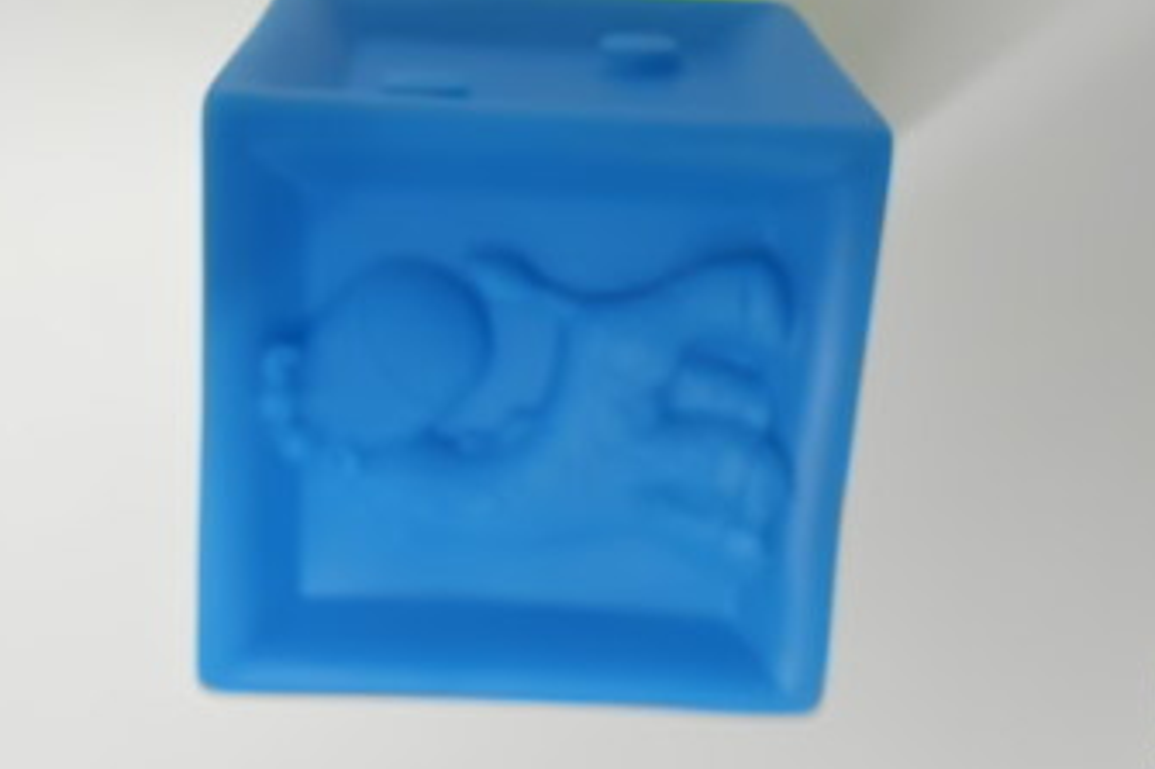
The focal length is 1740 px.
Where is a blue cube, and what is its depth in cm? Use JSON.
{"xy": [539, 239], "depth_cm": 14.2}
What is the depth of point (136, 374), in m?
0.26
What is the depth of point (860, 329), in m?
0.14
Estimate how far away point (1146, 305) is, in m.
0.25
